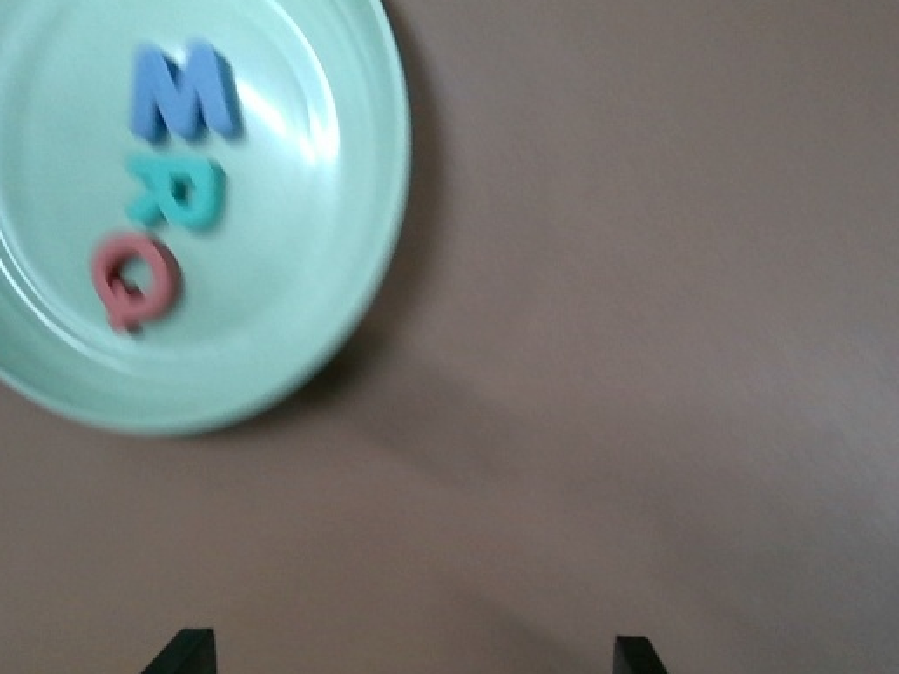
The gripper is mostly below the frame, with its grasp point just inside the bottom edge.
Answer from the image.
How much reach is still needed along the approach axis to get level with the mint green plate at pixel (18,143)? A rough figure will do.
10 centimeters
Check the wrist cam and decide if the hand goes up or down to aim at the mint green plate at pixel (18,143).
up
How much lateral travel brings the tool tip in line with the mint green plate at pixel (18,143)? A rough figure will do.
left by 16 centimeters
